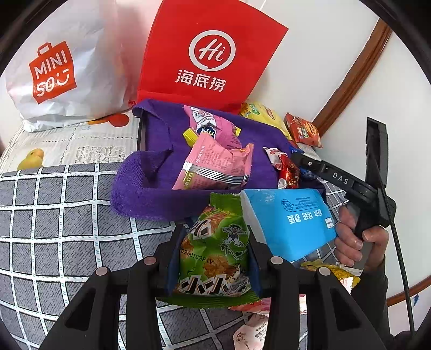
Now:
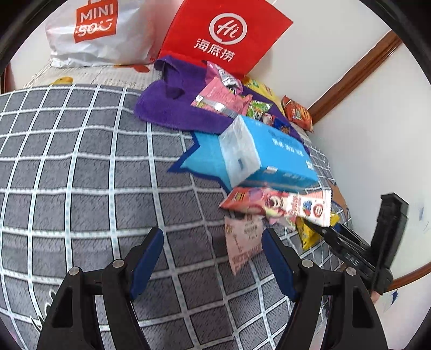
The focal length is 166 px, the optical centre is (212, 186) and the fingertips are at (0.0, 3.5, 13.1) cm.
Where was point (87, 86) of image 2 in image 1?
[54, 170]
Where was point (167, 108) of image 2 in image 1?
[148, 201]
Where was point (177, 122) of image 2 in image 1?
[165, 213]
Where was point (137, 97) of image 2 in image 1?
[113, 177]
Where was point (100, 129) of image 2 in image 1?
[78, 240]
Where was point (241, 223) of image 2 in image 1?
[252, 329]
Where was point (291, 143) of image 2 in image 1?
[308, 205]
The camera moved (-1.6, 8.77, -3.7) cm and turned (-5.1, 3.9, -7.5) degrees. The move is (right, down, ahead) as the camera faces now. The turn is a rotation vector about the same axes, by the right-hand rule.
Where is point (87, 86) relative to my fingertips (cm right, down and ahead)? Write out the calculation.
Same point in image 1: (54, 170)
Lens distortion: too large to triangulate
Depth by eye ≈ 15.4 cm
Right of the camera ≈ -18.2 cm
Down from the camera ≈ -14.7 cm
Offset = (right, down, depth) - fingertips = (-18.2, -14.7, 15.4) - (0.0, 3.5, 13.1) = (-18.2, -18.2, 2.3) cm
Is that point where the fingertips would close? no
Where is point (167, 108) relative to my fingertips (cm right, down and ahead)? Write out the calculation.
Same point in image 1: (148, 201)
Lens distortion: too large to triangulate
Depth by eye ≈ 17.9 cm
Right of the camera ≈ -5.4 cm
Down from the camera ≈ -9.5 cm
Offset = (right, down, depth) - fingertips = (-5.4, -9.5, 17.9) - (0.0, 3.5, 13.1) = (-5.4, -13.0, 4.8) cm
Is that point where the fingertips would close? no
